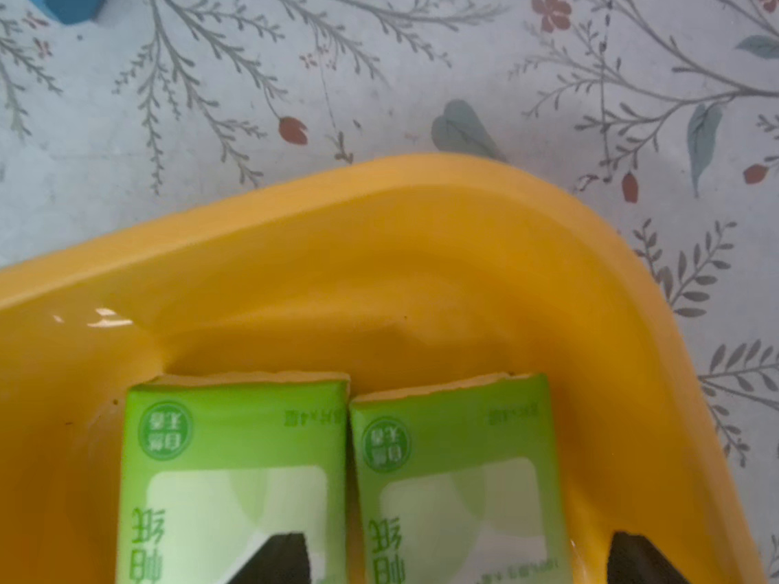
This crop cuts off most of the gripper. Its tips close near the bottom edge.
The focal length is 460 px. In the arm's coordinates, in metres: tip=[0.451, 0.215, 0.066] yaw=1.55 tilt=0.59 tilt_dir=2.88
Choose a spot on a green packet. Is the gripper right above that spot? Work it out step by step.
Green packet: pixel (468, 560)
Going straight down, the gripper lands at: (445, 529)
Gap right in the image: about 0.006 m
Gap up in the image: about -0.007 m
Image right, in the arm's axes = (cos(yaw), sin(yaw)) = (cos(1.55), sin(1.55)) = (0.021, 1.000)
Image up, in the arm's axes = (-sin(yaw), cos(yaw)) = (-1.000, 0.021)
Move = gap right * image right + gap up * image up = 0.006 * (0.021, 1.000) + (-0.007) * (-1.000, 0.021) = (0.007, 0.006) m
Goal = tip + move = (0.451, 0.215) + (0.007, 0.006) = (0.458, 0.221) m
Distance to move = sqrt(0.007^2 + 0.006^2) = 0.009 m
Lined up (within 0.02 m)? 0.009 < 0.02, so yes
